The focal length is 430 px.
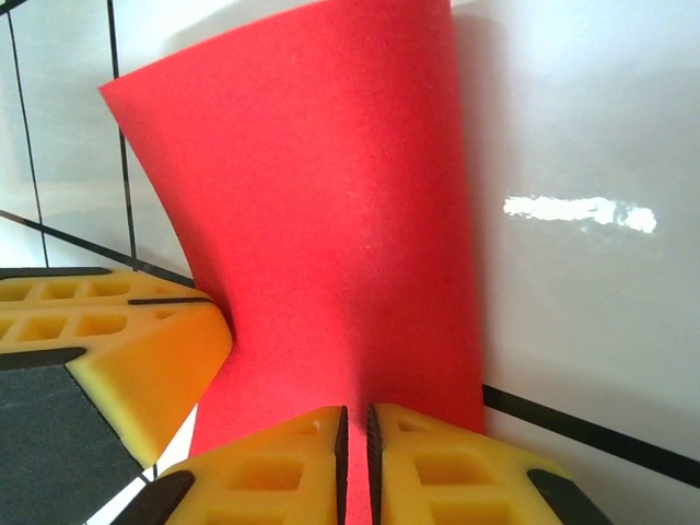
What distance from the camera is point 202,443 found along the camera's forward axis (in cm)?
14.6

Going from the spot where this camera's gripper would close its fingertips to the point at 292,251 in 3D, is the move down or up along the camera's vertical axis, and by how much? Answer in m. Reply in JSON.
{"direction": "up", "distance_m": 0.038}

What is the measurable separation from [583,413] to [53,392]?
10.0cm

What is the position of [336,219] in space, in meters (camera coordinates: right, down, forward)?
(-0.003, -0.009, 0.083)

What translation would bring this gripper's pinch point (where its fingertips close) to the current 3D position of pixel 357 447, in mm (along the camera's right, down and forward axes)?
(0, 7, 5)

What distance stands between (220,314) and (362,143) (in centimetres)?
6.9

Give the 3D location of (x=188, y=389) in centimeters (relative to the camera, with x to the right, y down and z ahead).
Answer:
(-4.1, 3.2, 11.1)

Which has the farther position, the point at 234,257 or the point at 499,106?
the point at 234,257

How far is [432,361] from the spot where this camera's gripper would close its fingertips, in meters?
0.025

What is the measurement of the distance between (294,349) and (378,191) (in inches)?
1.87

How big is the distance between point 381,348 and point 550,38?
0.059 meters

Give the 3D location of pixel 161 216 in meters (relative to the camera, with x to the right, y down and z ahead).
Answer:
(-0.061, -0.017, 0.139)

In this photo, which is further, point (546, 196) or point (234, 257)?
point (234, 257)

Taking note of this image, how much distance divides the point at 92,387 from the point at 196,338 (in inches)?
1.06

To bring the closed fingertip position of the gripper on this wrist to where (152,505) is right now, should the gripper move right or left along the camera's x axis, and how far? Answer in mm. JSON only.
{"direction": "left", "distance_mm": 28}

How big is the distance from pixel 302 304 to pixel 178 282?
6.2 centimetres

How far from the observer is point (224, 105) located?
9.3 cm

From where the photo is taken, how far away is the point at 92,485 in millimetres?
100

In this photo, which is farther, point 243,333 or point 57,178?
point 57,178

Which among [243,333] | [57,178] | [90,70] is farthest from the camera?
[57,178]

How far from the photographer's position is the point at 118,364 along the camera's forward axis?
94mm

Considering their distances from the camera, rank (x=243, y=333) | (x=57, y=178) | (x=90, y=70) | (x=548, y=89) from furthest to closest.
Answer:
(x=57, y=178) → (x=90, y=70) → (x=243, y=333) → (x=548, y=89)

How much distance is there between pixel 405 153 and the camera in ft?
0.233

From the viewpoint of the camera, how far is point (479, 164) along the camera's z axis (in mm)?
70

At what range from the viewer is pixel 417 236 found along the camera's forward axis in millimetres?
74

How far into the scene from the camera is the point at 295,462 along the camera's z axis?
0.068m

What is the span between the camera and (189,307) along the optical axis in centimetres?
11.4
